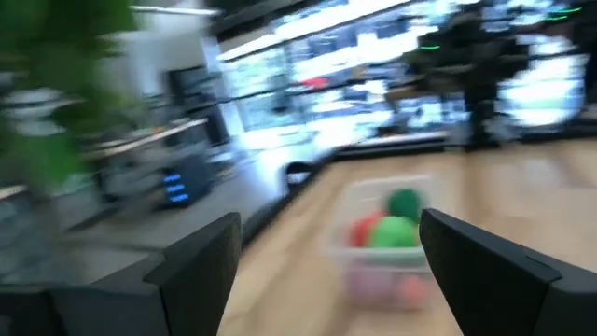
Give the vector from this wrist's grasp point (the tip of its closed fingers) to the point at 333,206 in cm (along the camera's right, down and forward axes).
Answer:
(5.2, 5.0, 48.2)

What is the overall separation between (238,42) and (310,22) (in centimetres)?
118.3

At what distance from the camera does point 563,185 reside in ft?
1.488

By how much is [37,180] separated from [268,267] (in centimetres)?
34.5

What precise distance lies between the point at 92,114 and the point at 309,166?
629mm

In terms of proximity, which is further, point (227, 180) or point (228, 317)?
point (227, 180)

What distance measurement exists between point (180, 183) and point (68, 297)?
3.595 m

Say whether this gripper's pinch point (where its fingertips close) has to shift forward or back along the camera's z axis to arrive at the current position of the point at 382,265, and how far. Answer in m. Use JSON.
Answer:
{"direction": "forward", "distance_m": 0.179}

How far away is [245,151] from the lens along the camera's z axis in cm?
488.6

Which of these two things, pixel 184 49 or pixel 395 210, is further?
pixel 184 49

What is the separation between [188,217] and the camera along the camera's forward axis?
310.2 centimetres

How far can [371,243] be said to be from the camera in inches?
13.33

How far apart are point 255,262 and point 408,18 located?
13.288 ft

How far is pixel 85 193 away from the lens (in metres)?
4.057

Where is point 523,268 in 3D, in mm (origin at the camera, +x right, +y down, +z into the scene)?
(47, 20, 63)

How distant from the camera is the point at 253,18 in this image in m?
4.552

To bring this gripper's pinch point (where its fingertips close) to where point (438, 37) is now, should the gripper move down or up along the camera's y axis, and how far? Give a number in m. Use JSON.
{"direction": "up", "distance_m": 0.258}

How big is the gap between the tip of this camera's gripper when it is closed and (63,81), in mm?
141

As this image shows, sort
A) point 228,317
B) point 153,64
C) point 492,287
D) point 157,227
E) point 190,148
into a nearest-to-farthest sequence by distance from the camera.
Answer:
point 492,287
point 228,317
point 157,227
point 190,148
point 153,64

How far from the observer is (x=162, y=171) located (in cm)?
338.2

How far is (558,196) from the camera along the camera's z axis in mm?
432

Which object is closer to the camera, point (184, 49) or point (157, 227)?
point (157, 227)

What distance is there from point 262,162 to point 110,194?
6.214 feet

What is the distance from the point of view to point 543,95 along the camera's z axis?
2.965 metres

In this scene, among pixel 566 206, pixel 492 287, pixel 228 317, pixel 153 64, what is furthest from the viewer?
pixel 153 64

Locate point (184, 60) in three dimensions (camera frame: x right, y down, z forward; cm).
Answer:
(-176.6, -167.1, 452.5)

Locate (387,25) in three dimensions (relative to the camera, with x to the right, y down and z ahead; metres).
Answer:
(1.090, -1.844, 3.807)
